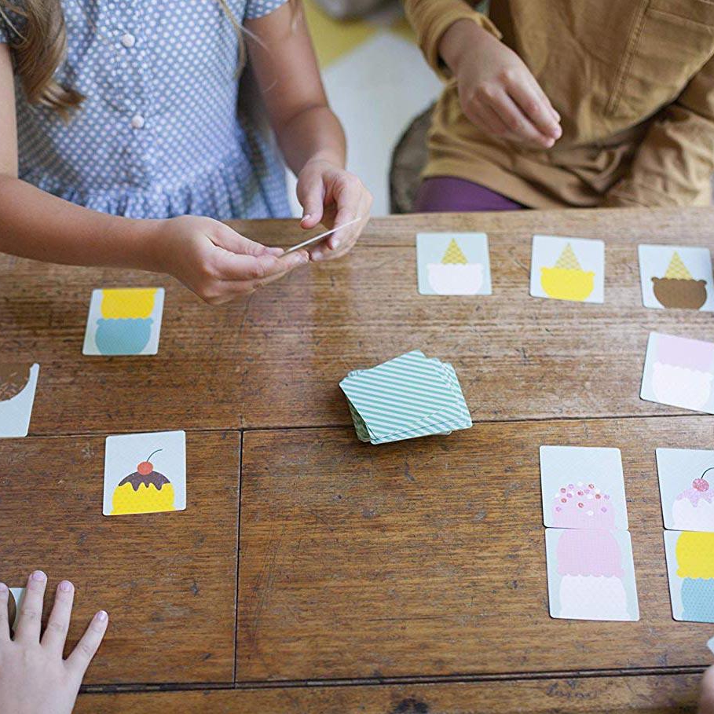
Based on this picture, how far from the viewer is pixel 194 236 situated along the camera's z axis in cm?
93

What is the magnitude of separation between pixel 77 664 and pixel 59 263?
1.68ft

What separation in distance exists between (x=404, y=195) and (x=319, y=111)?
1.21 feet

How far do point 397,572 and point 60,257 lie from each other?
590 mm

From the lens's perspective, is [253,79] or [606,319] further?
[253,79]

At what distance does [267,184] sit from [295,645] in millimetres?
912

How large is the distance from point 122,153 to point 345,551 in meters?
0.76

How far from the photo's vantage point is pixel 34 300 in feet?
3.35

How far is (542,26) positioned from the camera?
1.28 meters

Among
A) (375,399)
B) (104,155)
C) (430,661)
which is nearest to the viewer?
(430,661)

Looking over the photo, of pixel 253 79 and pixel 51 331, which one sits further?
pixel 253 79

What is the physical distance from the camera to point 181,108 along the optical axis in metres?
1.25

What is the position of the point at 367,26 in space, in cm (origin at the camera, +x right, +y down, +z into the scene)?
(4, -113, 275)

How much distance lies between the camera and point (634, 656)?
770mm

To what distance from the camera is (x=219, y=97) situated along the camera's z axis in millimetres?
1297

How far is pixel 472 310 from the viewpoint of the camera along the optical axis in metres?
1.01

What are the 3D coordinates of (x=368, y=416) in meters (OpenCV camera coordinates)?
(0.01, 0.07, 0.88)

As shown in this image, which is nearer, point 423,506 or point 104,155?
point 423,506

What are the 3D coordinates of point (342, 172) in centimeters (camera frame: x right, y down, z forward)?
(-2, -24, 106)

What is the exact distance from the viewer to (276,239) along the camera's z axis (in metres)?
1.07

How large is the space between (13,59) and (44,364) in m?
0.46

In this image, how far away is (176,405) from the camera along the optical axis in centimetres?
93

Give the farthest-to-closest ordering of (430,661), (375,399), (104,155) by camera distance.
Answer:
1. (104,155)
2. (375,399)
3. (430,661)
